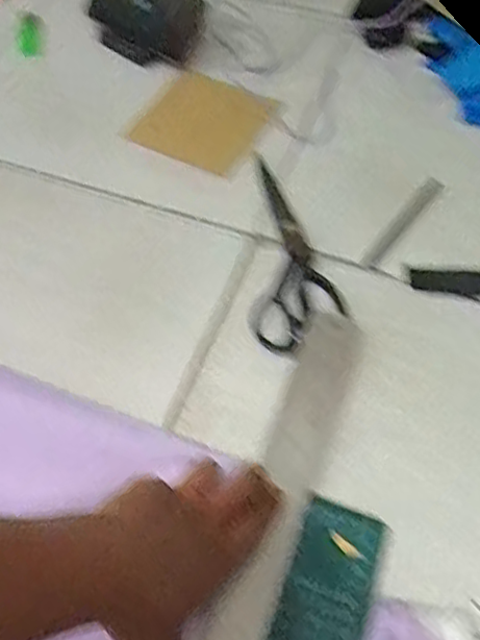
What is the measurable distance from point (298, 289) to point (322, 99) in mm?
284

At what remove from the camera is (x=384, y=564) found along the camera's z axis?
1.593 ft

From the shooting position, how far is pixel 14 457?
1.703 feet

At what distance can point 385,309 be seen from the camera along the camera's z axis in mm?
596

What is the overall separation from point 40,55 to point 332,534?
65.7cm

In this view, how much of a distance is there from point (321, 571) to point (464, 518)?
11.1 centimetres

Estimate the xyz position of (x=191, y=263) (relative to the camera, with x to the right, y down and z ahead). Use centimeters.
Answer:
(-4.7, -5.5, 63.8)

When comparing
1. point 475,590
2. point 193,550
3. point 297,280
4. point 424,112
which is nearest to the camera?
point 193,550

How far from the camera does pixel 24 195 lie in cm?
69.9

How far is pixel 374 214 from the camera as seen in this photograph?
65.6 cm

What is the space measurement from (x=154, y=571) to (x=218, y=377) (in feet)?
0.61

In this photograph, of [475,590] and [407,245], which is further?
[407,245]

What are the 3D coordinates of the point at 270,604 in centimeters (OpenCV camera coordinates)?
(1.8, 18.3, 46.0)

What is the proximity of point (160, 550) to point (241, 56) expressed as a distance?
57.2 centimetres

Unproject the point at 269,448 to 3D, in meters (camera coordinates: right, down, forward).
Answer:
(0.021, 0.095, 0.516)

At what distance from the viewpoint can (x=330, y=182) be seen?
27.08 inches

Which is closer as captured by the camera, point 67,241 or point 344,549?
point 344,549

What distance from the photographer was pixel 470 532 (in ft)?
1.64

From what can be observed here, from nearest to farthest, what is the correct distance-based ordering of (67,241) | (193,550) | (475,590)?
(193,550)
(475,590)
(67,241)

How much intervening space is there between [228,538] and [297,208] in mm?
338

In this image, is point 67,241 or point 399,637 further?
point 67,241

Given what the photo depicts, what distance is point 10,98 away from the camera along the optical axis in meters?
0.79

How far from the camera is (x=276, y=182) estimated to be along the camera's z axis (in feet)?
2.23
